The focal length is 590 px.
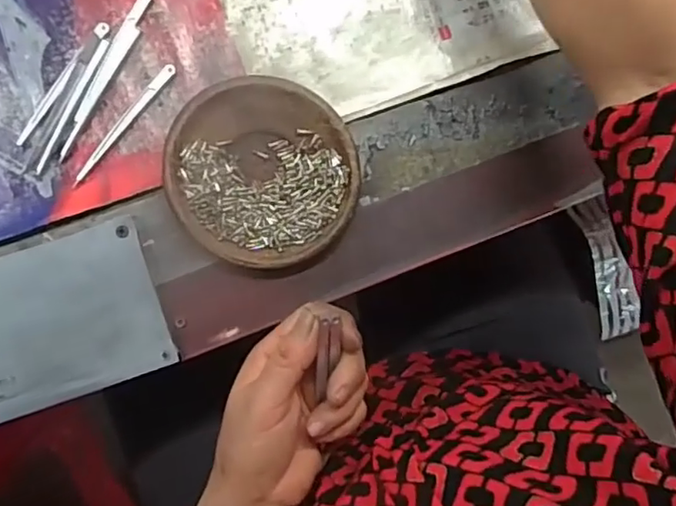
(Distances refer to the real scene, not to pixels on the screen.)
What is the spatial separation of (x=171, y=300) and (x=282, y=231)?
82 mm

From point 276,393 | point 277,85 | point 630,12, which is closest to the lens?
point 630,12

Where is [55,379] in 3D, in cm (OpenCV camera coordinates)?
(-17.1, 7.7, 35.9)

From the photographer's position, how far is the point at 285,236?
368mm

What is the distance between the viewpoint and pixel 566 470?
28.0 cm

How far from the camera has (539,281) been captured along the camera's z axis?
55.0 centimetres

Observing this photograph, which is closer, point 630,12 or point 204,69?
point 630,12

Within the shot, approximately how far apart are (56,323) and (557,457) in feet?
0.947

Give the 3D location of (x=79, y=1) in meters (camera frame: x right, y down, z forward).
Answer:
(-0.158, -0.153, 0.361)

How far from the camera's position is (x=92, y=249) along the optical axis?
35.8cm

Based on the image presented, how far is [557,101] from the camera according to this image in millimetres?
396

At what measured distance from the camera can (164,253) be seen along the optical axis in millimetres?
372

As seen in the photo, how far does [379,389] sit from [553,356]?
20.0cm

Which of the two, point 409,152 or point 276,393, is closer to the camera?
point 276,393

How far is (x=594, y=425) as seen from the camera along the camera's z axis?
27.8 cm

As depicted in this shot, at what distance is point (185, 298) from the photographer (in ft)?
1.221

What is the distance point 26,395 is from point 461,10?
0.365 metres

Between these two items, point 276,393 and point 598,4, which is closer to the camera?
point 598,4

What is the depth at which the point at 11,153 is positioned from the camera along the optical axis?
14.06 inches

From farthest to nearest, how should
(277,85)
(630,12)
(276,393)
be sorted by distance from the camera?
(277,85) > (276,393) > (630,12)

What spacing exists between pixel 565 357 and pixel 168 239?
1.190 ft

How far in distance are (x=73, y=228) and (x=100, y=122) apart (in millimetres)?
67

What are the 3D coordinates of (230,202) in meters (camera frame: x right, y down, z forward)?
(-0.066, -0.031, 0.365)
